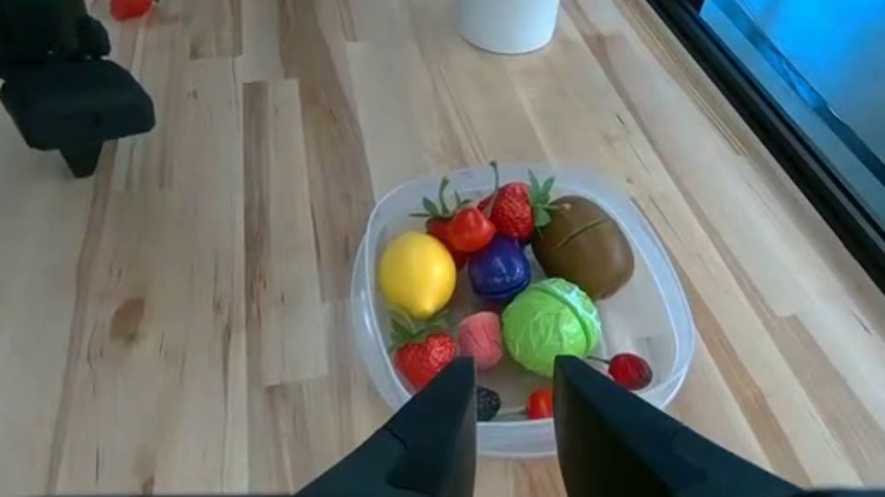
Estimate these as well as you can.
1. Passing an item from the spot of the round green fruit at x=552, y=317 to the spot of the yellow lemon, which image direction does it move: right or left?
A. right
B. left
B
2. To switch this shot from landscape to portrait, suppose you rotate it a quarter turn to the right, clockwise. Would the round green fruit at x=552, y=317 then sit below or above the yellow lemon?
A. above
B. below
B
